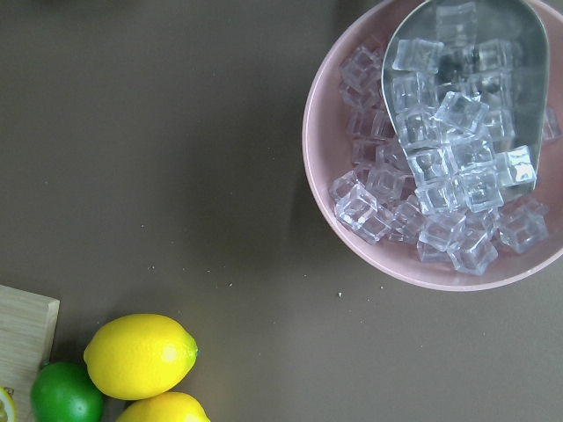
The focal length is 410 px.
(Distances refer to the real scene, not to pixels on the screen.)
The Euclidean distance from the spot at (x=29, y=241) to the spot at (x=90, y=134) measures twelve centimetres.
The vector from the spot at (x=17, y=158) to the spot at (x=59, y=291) has a length of thirteen centimetres.
The spot at (x=90, y=134) has a depth from the camera of thirty-eight centimetres.
The spot at (x=17, y=158) sits thirty-eight centimetres from the camera.
The Euclidean distance from the spot at (x=428, y=330) to the spot at (x=91, y=121) measures thirty-six centimetres.
